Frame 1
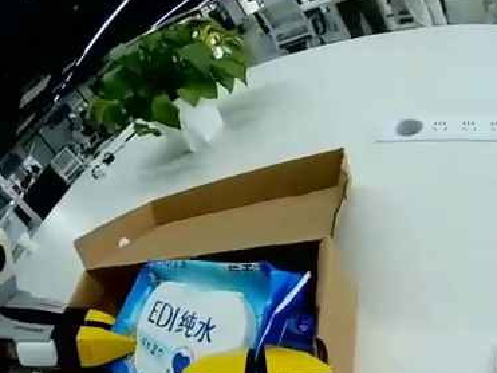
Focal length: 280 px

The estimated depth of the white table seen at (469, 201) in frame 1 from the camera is 21.0 cm.
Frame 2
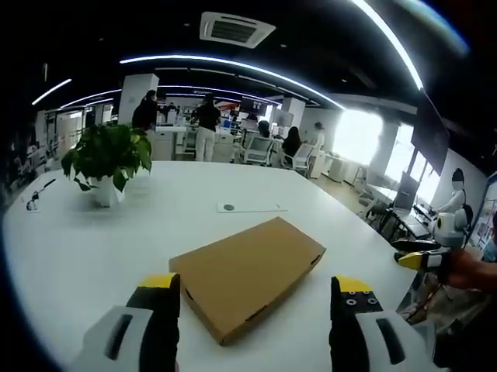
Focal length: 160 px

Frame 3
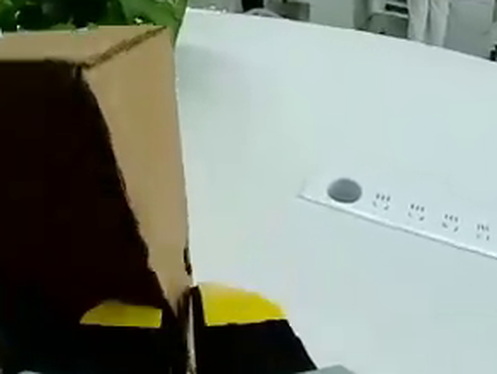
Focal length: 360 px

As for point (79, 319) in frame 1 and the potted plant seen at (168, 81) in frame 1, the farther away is the potted plant seen at (168, 81) in frame 1.
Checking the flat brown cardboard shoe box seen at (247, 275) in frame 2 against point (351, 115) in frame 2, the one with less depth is the flat brown cardboard shoe box seen at (247, 275) in frame 2.
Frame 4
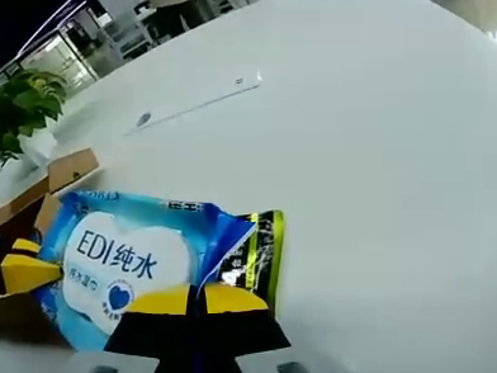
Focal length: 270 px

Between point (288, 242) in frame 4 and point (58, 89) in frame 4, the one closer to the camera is point (288, 242) in frame 4.
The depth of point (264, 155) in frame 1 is 46.1 cm.
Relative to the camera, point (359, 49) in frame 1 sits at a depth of 67.4 cm.
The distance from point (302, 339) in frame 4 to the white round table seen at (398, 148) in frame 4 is 19.6 cm.
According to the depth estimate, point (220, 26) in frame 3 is 85.6 cm from the camera.
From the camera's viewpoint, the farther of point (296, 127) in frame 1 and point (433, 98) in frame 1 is point (296, 127) in frame 1.
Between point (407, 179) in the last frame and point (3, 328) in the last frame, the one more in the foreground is point (407, 179) in the last frame.
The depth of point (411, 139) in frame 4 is 23.9 cm.
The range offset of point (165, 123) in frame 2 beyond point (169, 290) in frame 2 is 372.7 cm.
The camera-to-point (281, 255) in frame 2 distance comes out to 30.9 cm.
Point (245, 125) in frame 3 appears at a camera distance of 49.7 cm.
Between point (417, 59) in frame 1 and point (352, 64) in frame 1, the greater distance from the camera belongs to point (352, 64) in frame 1.
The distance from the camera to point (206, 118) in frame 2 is 231.1 cm.
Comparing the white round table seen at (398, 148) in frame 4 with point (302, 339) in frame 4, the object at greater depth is the white round table seen at (398, 148) in frame 4.
